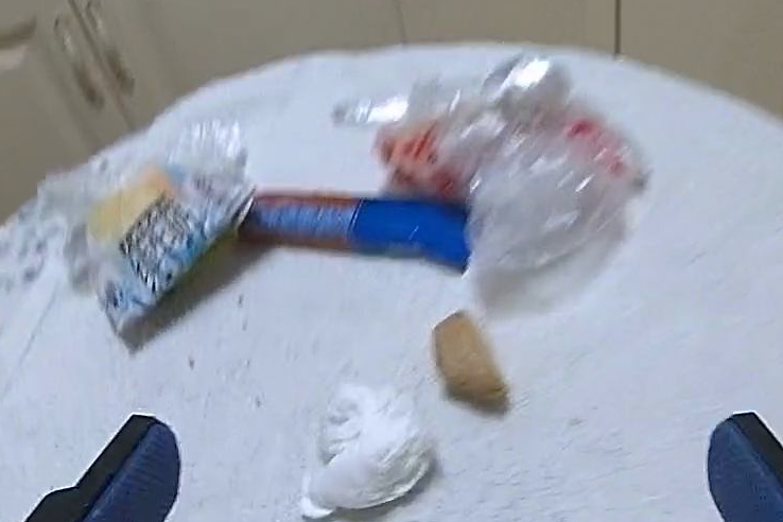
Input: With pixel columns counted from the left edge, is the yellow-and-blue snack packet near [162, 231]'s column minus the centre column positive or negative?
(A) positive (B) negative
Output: B
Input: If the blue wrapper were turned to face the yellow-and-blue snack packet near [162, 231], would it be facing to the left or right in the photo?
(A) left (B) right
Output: A
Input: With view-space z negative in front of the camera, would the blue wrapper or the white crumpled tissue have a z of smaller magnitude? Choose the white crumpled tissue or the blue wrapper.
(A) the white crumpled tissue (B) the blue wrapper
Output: A
